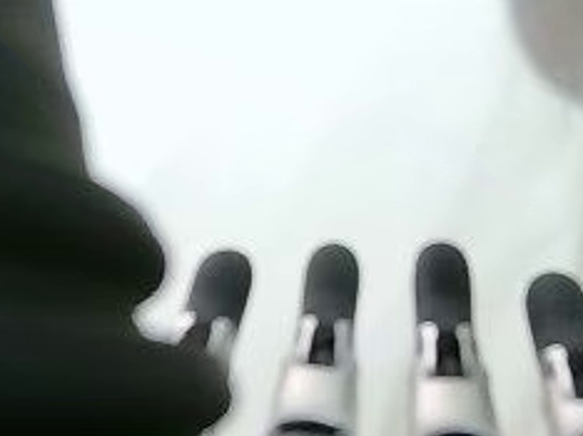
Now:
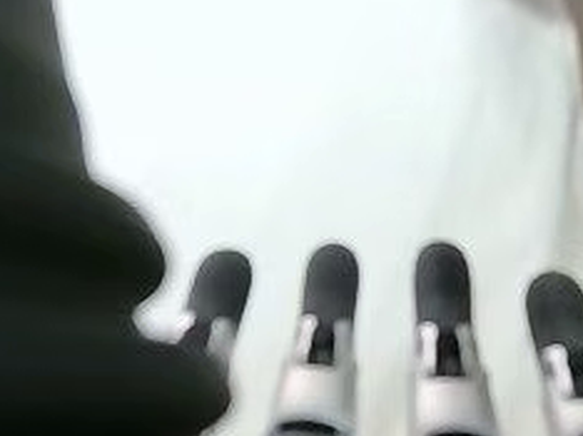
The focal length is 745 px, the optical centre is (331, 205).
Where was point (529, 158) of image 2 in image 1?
[566, 143]
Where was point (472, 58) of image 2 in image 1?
[512, 43]
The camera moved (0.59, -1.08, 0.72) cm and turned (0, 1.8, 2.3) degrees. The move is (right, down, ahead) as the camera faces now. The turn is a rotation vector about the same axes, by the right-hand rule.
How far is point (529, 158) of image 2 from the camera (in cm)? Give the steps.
In image 1: (566, 143)
Lens distortion: small
Without the rotation = (566, 143) rotated by (0, -1.8, -2.3) degrees = (538, 135)
Shift in y = 135 - 158 = -23 px
Pixels from centre = 135 - 205 = -70 px
Depth = (focal length * move down - pixels from centre * move ahead) / shift = (745 * (-1.08) - (-70) * 0.72) / (-23) = (-804.6 - (-50.4)) / (-23) = -754.2 / (-23) = 32.8 cm
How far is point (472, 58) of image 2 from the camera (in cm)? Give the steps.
In image 1: (512, 43)
Lens distortion: small
Without the rotation = (512, 43) rotated by (0, -1.8, -2.3) degrees = (481, 38)
Shift in y = 38 - 58 = -20 px
Pixels from centre = 38 - 205 = -167 px
Depth = (focal length * move down - pixels from centre * move ahead) / shift = (745 * (-1.08) - (-167) * 0.72) / (-20) = (-804.6 - (-120.24)) / (-20) = -684.36 / (-20) = 34.2 cm
